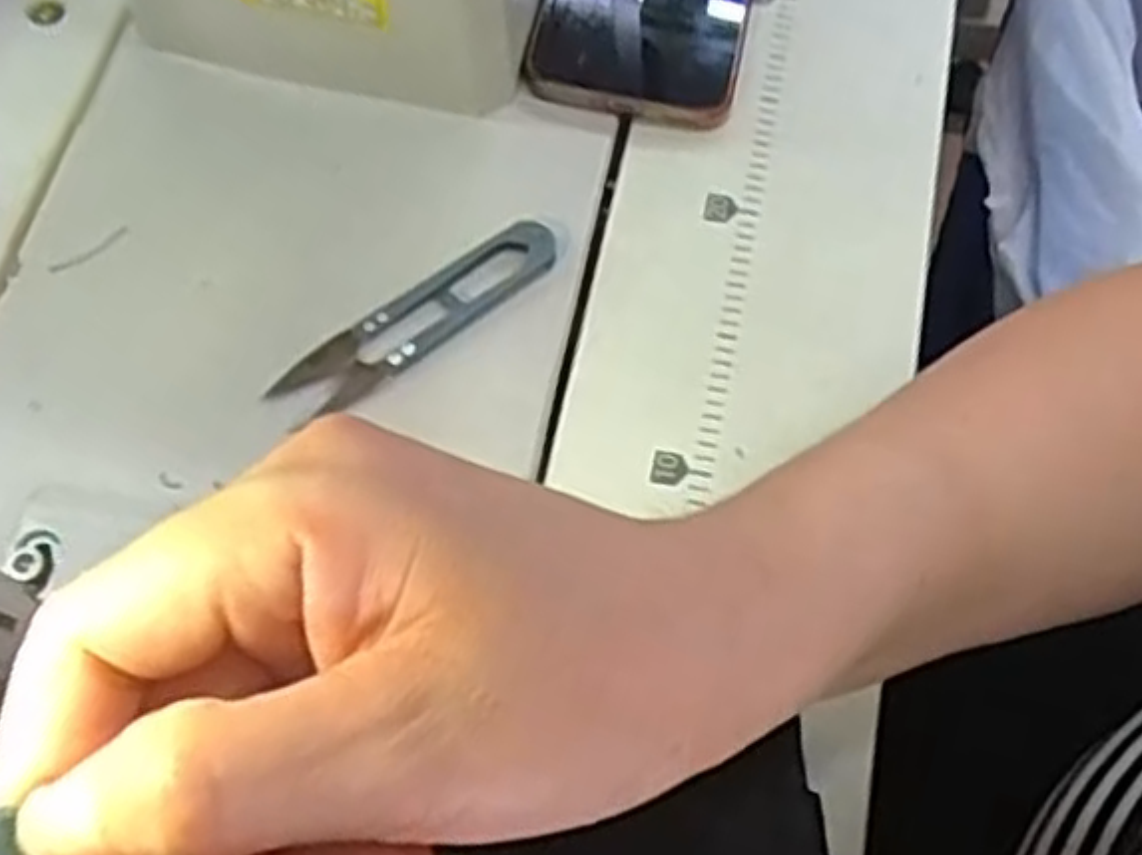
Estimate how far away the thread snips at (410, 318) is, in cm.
40.7
